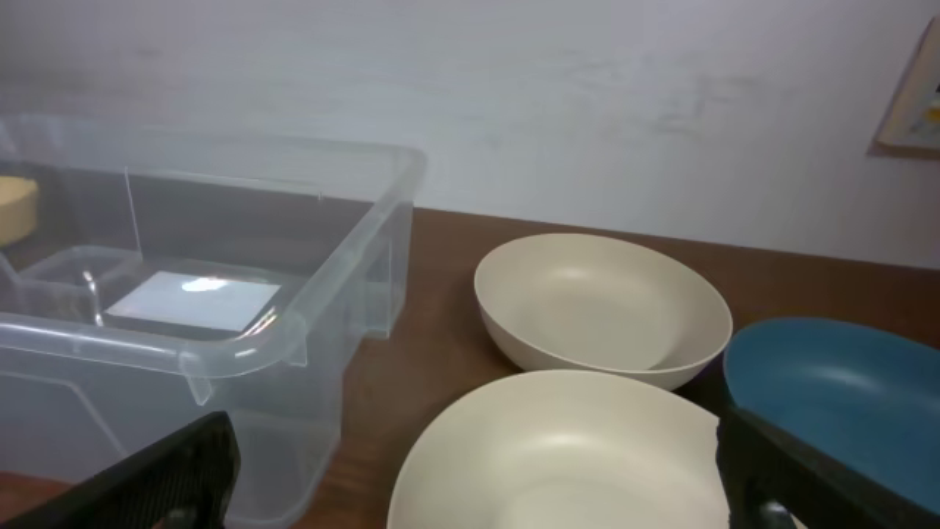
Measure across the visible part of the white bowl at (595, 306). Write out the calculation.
Physical span ≈ 19.4 cm
Opposite edges: (476, 291), (732, 326)
Span in the image = √((732 - 476)² + (326 - 291)²) = 258 px
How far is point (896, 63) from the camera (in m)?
0.479
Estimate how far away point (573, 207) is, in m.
0.606
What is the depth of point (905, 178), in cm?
52.2
